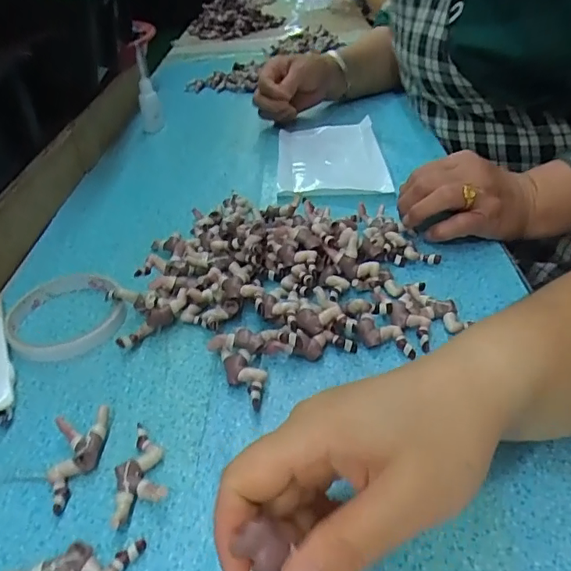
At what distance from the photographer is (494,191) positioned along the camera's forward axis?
40.0 cm

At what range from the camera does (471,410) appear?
19.3cm

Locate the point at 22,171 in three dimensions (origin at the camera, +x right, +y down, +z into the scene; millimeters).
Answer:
(-239, -103, 452)

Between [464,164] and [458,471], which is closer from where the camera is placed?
[458,471]

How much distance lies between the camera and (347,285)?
14.84 inches

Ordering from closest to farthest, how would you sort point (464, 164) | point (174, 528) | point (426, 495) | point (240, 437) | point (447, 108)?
1. point (426, 495)
2. point (174, 528)
3. point (240, 437)
4. point (464, 164)
5. point (447, 108)

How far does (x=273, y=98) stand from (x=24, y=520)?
53.3 centimetres

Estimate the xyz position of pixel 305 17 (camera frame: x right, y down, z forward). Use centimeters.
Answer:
(5.6, -73.6, 138.0)

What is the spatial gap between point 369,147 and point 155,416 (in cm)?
43.3

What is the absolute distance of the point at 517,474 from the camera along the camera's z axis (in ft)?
0.851

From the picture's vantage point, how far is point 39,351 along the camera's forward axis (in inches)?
13.15

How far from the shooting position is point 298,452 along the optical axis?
0.602ft

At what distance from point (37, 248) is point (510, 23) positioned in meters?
0.497

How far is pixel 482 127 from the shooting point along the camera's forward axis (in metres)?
0.561

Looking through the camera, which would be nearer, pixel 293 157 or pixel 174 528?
pixel 174 528

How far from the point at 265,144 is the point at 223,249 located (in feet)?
0.939

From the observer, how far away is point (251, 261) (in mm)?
383

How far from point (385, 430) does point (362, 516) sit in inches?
1.22

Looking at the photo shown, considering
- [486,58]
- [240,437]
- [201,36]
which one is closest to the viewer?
[240,437]

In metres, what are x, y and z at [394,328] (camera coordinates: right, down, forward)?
(0.073, 0.029, 0.335)

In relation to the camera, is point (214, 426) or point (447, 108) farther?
point (447, 108)

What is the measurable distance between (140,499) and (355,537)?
0.425 feet

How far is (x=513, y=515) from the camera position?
0.243 m
